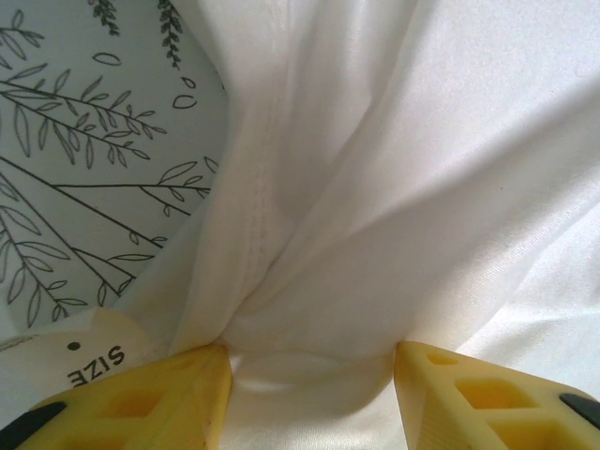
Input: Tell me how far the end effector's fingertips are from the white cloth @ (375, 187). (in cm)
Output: 4.7
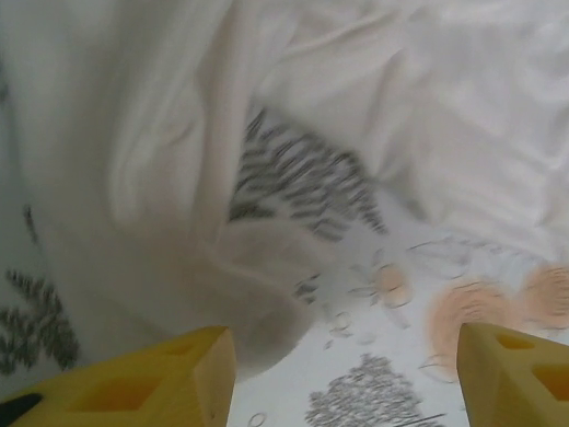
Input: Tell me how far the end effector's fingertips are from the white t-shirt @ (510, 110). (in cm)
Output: 13.6
